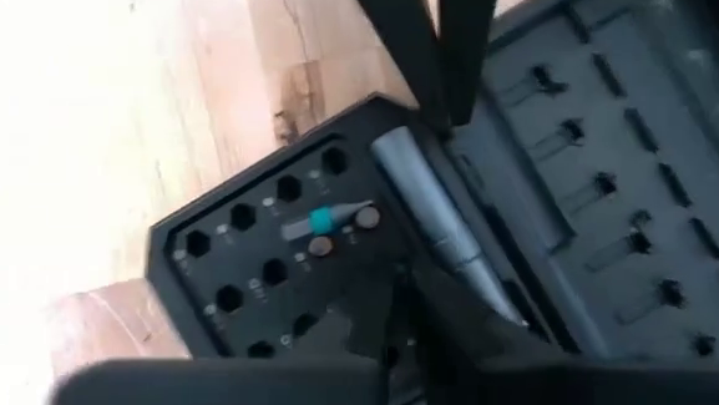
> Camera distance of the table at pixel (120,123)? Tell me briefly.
0.133 m or so.
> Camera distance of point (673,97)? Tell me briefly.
0.114 m or so.
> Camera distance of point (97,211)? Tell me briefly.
0.132 m or so.
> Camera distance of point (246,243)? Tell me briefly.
0.111 m or so.
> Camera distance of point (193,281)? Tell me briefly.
0.110 m or so.
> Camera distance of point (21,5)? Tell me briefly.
0.137 m or so.
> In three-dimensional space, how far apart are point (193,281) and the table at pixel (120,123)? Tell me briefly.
I get 0.062 m.
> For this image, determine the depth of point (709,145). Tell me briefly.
About 0.111 m from the camera.
